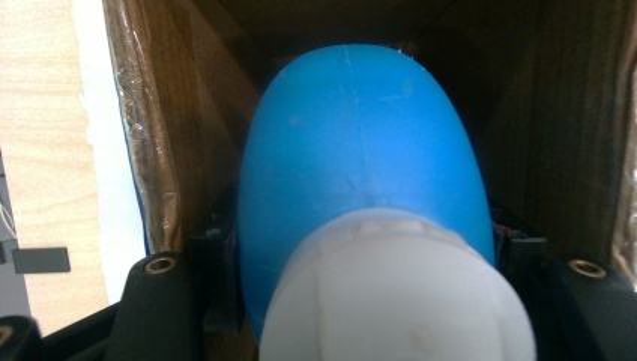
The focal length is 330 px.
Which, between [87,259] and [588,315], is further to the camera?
[87,259]

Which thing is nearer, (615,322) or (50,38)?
(615,322)

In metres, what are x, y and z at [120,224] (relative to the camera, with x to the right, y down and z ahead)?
(-0.156, 0.035, 0.258)

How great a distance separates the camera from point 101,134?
243 mm

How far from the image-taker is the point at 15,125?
26.0 cm

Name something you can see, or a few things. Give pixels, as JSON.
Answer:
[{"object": "brown box walls", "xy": [161, 136]}]

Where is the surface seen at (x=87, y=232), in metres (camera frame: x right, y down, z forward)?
(-0.192, 0.043, 0.271)

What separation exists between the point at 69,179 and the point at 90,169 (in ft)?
0.070

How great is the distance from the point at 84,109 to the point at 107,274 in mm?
137

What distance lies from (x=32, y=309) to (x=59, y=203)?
0.330 ft

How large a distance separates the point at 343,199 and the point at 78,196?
28.5cm

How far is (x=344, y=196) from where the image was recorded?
0.065 meters

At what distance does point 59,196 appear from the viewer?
10.52 inches

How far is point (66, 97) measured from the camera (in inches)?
9.96

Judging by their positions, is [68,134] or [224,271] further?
[68,134]

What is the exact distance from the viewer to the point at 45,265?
0.906 ft

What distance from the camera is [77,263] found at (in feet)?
0.904

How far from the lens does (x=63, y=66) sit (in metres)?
0.249
